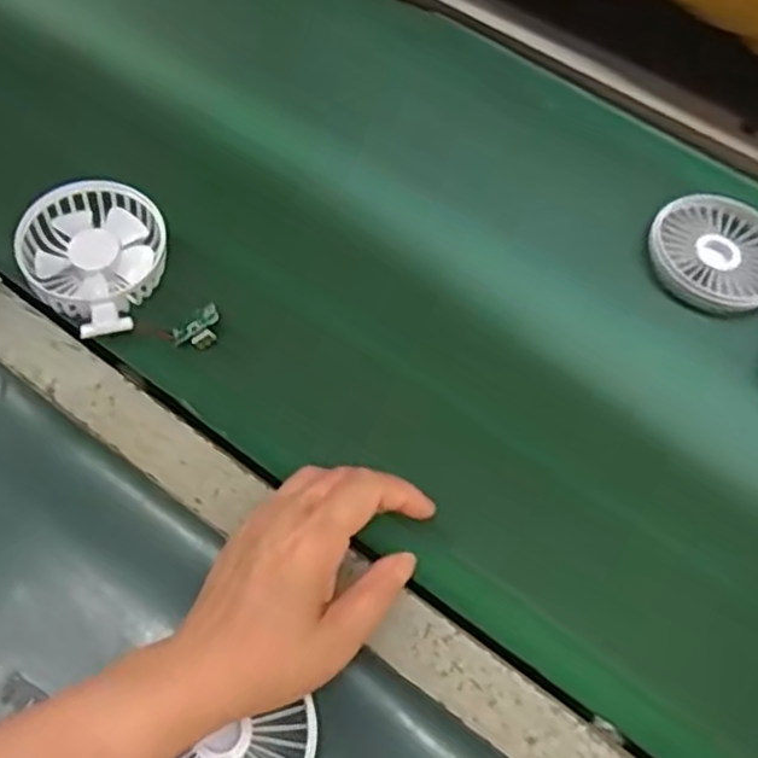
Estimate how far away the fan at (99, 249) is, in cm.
49.3
